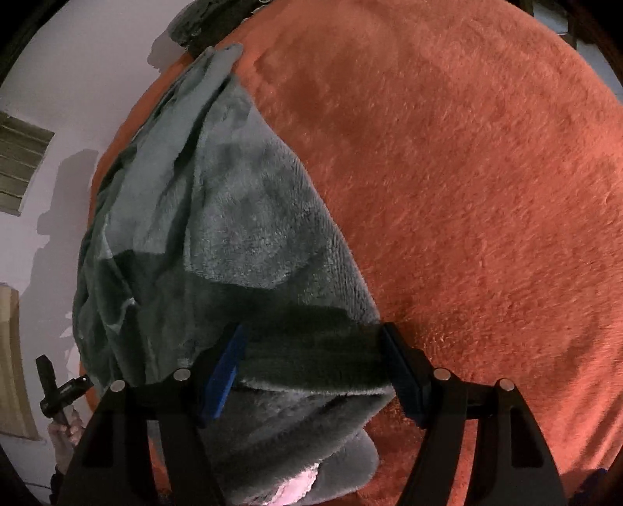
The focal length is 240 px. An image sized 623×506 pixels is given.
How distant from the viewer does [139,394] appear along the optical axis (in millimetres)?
61

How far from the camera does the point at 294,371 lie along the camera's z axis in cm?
11.0

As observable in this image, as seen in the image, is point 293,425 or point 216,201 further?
point 216,201

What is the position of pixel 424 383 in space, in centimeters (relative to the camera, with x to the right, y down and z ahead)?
(3.9, 4.2, 6.8)

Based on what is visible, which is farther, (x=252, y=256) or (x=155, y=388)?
(x=252, y=256)

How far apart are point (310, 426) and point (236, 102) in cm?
24.2

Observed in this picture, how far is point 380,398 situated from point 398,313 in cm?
4.5

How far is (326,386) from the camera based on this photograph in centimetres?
10.3

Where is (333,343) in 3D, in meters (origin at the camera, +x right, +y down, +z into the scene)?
(0.012, 0.041, 0.114)

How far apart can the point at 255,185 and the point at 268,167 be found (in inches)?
0.58

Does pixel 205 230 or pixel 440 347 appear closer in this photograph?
pixel 440 347

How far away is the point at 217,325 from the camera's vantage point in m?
0.131

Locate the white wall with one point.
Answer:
(78, 78)

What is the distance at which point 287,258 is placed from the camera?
13.0 centimetres

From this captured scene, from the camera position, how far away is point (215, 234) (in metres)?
0.141

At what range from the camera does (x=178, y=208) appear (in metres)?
0.166

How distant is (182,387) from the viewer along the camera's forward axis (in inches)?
2.64

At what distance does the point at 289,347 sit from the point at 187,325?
0.072 meters
